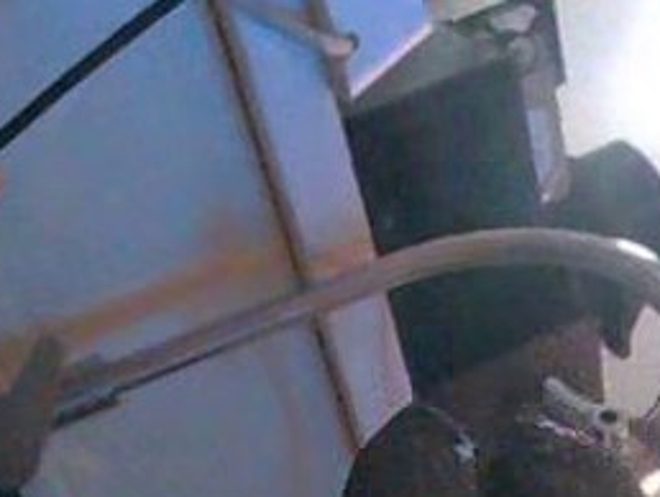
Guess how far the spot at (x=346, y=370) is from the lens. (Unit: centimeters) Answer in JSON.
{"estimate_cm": 55.7}
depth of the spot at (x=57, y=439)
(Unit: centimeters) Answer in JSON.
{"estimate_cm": 54.7}
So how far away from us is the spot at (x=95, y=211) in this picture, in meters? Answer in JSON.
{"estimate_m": 0.481}
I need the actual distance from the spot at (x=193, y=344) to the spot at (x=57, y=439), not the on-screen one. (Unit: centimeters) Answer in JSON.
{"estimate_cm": 12.8}
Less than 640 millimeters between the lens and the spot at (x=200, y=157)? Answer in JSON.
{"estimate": true}
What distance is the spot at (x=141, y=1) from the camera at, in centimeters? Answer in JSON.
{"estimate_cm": 44.5}
